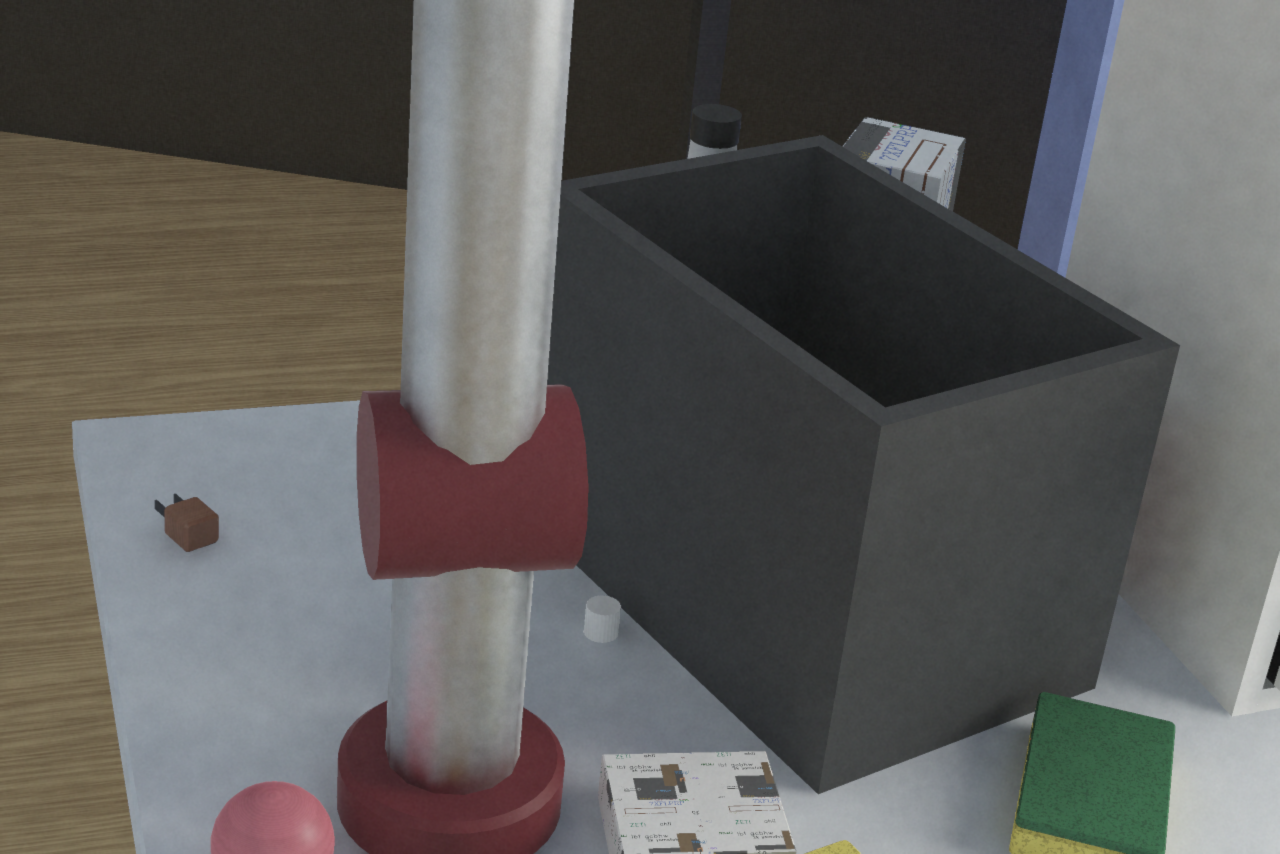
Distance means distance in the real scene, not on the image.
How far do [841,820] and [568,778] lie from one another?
141 mm

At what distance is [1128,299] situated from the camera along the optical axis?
1.236 meters

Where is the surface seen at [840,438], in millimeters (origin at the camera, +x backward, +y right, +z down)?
(-1004, 96, 5)

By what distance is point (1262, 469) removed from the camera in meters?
1.130

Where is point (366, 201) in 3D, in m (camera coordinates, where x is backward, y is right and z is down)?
(-3.839, -0.500, -0.413)

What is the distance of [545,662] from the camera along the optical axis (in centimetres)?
116.2

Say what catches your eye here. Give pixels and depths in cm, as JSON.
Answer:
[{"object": "cap", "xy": [602, 619], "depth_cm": 117.5}, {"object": "charger", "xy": [189, 522], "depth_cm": 121.3}]

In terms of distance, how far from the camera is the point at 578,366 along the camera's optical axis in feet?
3.926

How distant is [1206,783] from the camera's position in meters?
1.122

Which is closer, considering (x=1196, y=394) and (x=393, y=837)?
(x=393, y=837)

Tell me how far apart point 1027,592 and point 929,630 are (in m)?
0.068

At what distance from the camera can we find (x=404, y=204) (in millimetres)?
3842

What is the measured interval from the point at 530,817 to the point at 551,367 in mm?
312

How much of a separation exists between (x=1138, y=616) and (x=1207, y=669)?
0.071m

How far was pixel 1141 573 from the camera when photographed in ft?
4.101

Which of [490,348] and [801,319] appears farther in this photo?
[801,319]

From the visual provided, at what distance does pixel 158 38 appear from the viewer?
3825 mm

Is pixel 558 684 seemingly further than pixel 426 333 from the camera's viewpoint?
Yes
